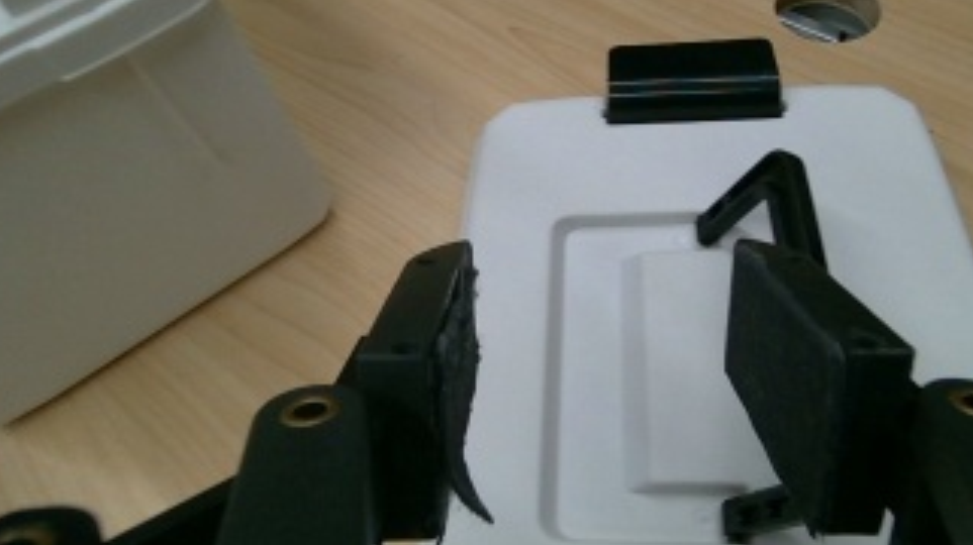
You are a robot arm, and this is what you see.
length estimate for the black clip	6.4 cm
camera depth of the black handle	19.0 cm
